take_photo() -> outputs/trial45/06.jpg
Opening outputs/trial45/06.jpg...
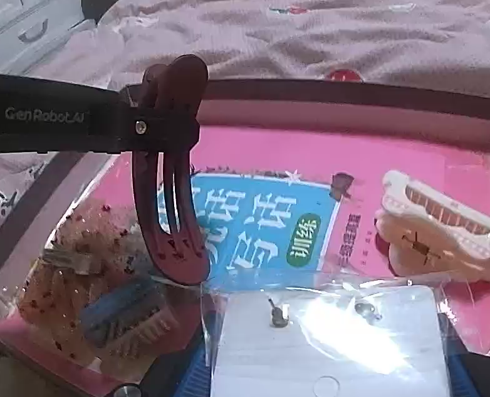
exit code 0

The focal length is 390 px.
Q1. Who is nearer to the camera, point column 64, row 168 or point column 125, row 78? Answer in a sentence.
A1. Point column 64, row 168 sits closer.

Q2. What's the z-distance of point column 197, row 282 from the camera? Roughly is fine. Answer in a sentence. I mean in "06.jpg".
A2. Point column 197, row 282 sits about 17 cm away.

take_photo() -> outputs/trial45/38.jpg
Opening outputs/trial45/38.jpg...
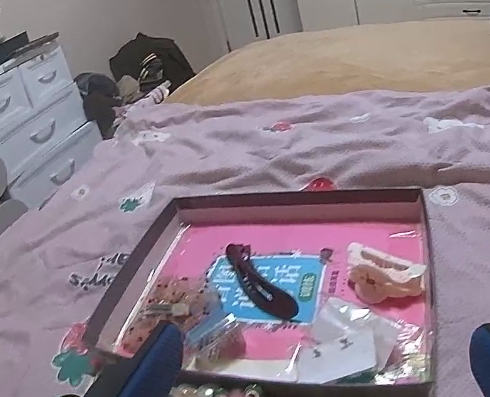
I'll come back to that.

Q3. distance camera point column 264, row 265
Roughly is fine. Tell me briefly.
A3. 39 cm from the camera.

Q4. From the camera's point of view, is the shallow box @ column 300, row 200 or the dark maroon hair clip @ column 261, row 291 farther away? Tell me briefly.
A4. Farther: the shallow box

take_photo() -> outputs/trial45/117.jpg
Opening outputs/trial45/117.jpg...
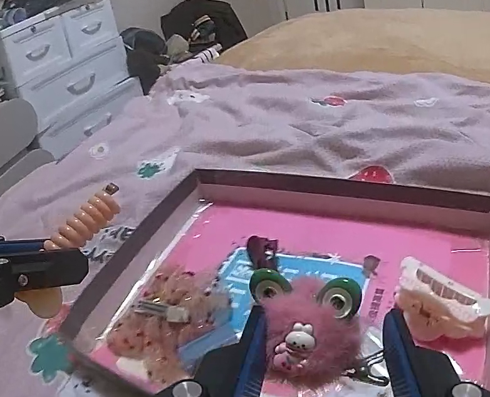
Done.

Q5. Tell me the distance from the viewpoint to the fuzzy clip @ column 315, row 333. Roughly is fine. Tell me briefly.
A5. Roughly 11 cm.

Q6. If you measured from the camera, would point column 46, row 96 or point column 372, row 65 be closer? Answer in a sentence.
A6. That's point column 372, row 65.

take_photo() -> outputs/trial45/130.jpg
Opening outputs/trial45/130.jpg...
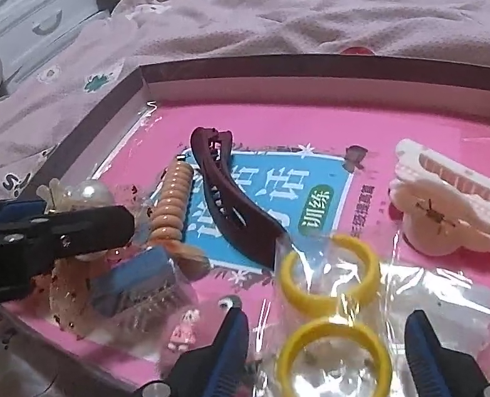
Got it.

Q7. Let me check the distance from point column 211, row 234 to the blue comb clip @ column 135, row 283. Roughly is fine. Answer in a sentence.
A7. It's about 6 cm.

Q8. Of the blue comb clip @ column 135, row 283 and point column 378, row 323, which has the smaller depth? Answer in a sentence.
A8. Point column 378, row 323 is closer.

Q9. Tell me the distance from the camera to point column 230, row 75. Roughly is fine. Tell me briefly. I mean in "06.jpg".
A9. Estimated at 37 cm.

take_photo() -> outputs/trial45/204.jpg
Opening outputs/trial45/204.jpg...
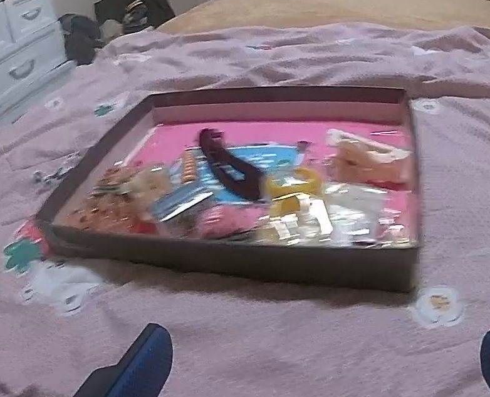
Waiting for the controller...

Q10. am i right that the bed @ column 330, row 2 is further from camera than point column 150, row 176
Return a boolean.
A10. True

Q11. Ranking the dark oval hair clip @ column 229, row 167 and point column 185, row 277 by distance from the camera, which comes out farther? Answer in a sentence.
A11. The dark oval hair clip @ column 229, row 167 is deeper.

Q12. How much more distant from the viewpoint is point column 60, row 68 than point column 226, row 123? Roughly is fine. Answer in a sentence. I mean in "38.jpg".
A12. It's 76 cm farther away.

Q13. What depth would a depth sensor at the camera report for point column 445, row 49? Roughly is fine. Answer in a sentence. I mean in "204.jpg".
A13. Its depth is about 53 cm.

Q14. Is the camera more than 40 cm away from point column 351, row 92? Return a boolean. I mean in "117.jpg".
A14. True

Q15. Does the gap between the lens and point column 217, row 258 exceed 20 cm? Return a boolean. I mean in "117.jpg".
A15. True

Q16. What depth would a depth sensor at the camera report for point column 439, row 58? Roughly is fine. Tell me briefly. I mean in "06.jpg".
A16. Depth: 27 cm.

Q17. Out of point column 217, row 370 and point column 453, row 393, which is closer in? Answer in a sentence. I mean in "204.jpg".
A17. Pretty sure it's point column 453, row 393.

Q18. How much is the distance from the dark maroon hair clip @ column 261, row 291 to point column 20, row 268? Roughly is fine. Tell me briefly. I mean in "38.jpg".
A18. Just about 41 cm.

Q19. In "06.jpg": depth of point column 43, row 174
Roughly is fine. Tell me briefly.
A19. Somewhere near 26 cm.

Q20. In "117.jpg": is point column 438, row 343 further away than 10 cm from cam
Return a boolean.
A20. True

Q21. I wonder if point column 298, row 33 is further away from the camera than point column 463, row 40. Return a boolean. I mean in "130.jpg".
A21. True

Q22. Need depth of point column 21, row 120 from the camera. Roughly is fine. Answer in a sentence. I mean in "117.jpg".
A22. Point column 21, row 120 sits about 114 cm away.

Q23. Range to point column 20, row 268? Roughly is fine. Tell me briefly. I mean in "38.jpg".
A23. Somewhere near 52 cm.

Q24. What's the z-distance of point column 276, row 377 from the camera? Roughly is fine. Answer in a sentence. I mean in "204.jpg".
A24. It's roughly 19 cm from the lens.

